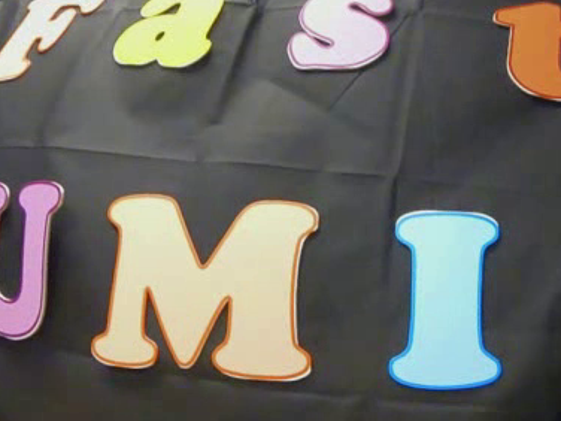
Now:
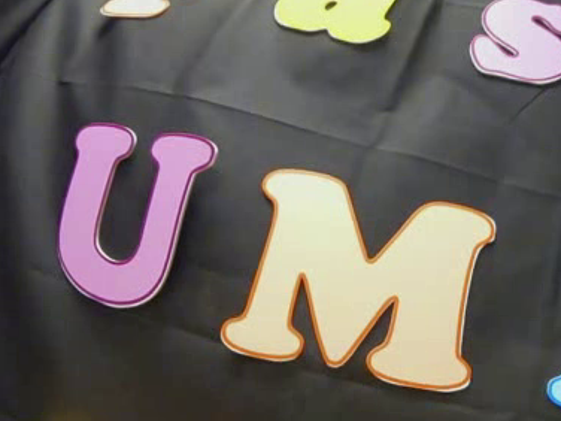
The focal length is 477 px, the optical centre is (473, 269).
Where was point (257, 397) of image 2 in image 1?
[134, 404]
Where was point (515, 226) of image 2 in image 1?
[339, 211]
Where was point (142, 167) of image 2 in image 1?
[15, 216]
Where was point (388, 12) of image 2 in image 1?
[210, 31]
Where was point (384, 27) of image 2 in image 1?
[206, 46]
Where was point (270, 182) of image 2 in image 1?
[114, 210]
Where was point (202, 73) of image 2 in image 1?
[55, 122]
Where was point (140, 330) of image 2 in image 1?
[42, 358]
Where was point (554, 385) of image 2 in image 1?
[396, 364]
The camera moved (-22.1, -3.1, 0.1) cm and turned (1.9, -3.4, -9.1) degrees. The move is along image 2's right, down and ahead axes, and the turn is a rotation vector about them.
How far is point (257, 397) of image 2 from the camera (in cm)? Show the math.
In image 1: (134, 404)
Lens distortion: too large to triangulate
Estimated depth ≈ 60.6 cm
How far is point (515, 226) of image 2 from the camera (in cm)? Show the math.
In image 1: (339, 211)
Lens distortion: too large to triangulate
Estimated depth ≈ 73.8 cm
